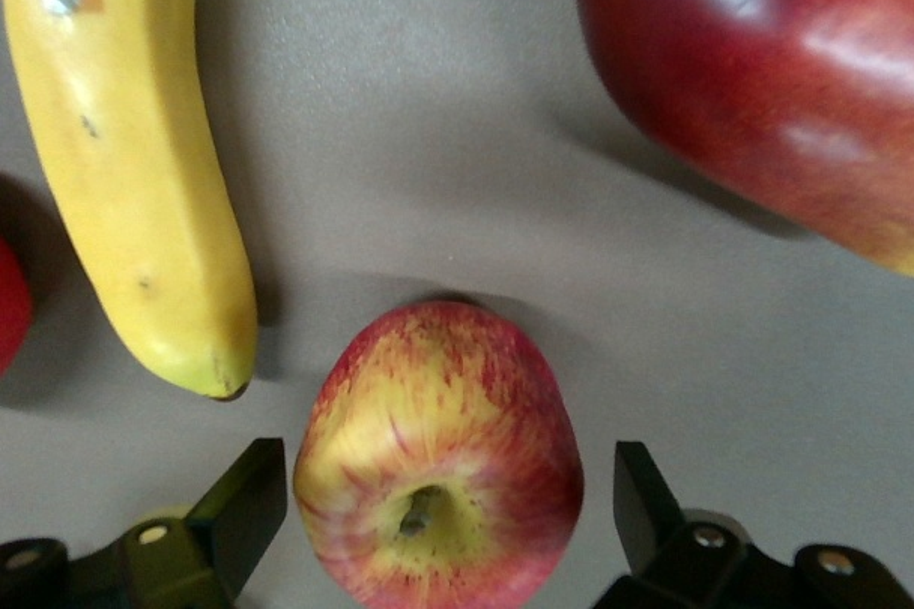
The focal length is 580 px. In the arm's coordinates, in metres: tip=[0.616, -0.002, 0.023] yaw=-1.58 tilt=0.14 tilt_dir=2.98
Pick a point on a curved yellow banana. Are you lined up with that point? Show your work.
Curved yellow banana: at (133, 136)
Going straight down, the gripper lands at: (449, 474)
Gap right in the image ≈ -0.069 m
Gap up in the image ≈ 0.095 m
Image right, in the arm's axes = (cos(yaw), sin(yaw)) = (cos(-1.58), sin(-1.58)) = (-0.009, -1.000)
Image up, in the arm's axes = (-sin(yaw), cos(yaw)) = (1.000, -0.009)
Move = gap right · image right + gap up · image up = -0.069 · (-0.009, -1.000) + 0.095 · (1.000, -0.009) = (0.096, 0.068) m
Goal = tip + move = (0.616, -0.002) + (0.096, 0.068) = (0.712, 0.066) m
Length of the move = √(0.096² + 0.068²) = 0.118 m
Lined up (within 0.02 m)? 0.118 ≥ 0.02, so no
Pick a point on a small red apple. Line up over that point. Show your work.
Small red apple: at (438, 456)
Going straight down, the gripper lands at: (449, 474)
Gap right in the image ≈ 0.002 m
Gap up in the image ≈ 0.029 m
Image right, in the arm's axes = (cos(yaw), sin(yaw)) = (cos(-1.58), sin(-1.58)) = (-0.009, -1.000)
Image up, in the arm's axes = (-sin(yaw), cos(yaw)) = (1.000, -0.009)
Move = gap right · image right + gap up · image up = 0.002 · (-0.009, -1.000) + 0.029 · (1.000, -0.009) = (0.029, -0.002) m
Goal = tip + move = (0.616, -0.002) + (0.029, -0.002) = (0.645, -0.004) m
Length of the move = √(0.029² + (-0.002)²) = 0.029 m
Already lined up (within 0.02 m)? 0.029 ≥ 0.02, so no
